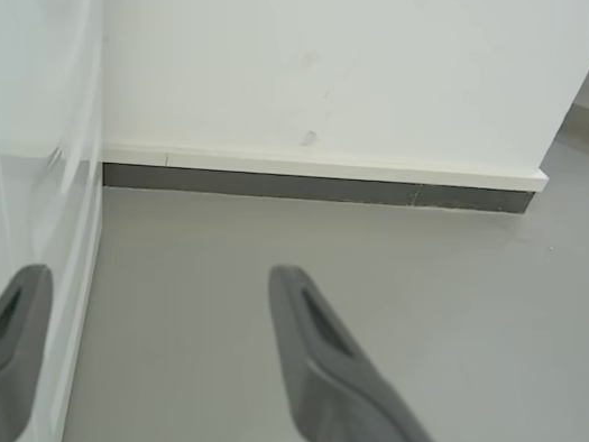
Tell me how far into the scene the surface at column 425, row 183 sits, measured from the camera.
approx. 93.8 cm
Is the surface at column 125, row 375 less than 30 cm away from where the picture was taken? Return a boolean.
false
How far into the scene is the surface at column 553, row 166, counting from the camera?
approx. 119.0 cm
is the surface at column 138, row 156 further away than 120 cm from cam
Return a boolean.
false
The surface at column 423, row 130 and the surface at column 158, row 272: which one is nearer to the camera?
the surface at column 158, row 272
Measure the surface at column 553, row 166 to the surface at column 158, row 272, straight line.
approx. 81.5 cm
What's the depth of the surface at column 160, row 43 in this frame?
approx. 75.7 cm
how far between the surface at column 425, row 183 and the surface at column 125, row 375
approx. 56.5 cm
